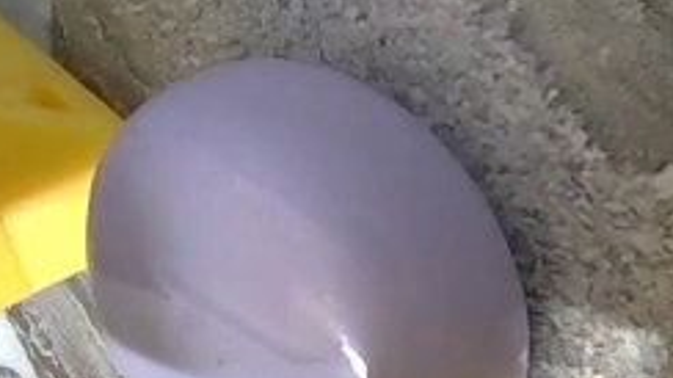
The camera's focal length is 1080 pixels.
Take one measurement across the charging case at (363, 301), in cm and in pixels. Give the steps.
Real size: about 4.7 cm
Edge pixels: (92, 203), (528, 361)
Size in the image = sqrt((528 - 92)^2 + (361 - 203)^2) = 464 px
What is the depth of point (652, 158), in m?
0.09
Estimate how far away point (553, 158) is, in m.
0.10
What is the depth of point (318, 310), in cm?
9.1
